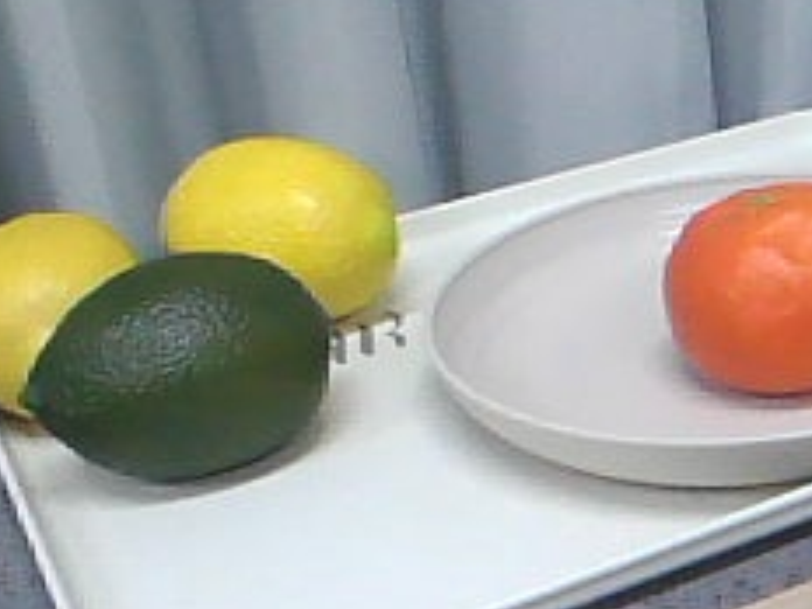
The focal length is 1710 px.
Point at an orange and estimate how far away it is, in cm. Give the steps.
Location: (782, 281)
Endpoints: (782, 183), (782, 393)
Apparent span = 393 - 183 = 210 px
Real span ~ 6.2 cm
Depth = focal length * real span / apparent span = 1710 * 6.2 / 210 = 50.5 cm
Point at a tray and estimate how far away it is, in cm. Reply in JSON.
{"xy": [239, 600], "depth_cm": 45.3}
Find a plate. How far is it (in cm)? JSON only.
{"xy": [551, 334], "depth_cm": 58.4}
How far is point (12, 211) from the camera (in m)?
0.650
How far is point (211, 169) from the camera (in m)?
0.579
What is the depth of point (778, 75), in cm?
76.4
